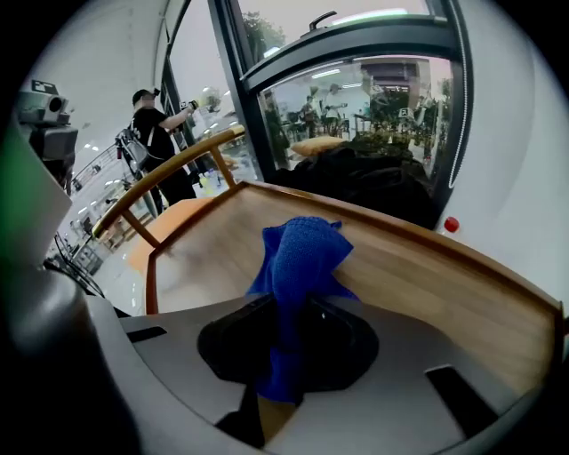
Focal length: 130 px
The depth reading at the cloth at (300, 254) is 7.2 cm.
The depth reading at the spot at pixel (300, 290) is 6.9 cm.
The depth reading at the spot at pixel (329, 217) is 17.1 cm.
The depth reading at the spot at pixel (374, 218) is 13.8 cm.
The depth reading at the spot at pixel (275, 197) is 23.8 cm.
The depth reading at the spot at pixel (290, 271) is 7.0 cm.
